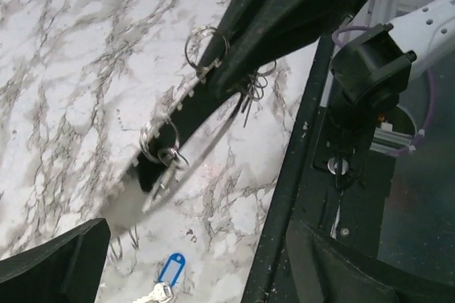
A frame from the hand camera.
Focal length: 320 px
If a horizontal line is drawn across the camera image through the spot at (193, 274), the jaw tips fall above it.
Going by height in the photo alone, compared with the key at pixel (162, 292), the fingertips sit higher.
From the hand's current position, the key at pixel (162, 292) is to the left.
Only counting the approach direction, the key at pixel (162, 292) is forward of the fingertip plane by 0.075 metres.
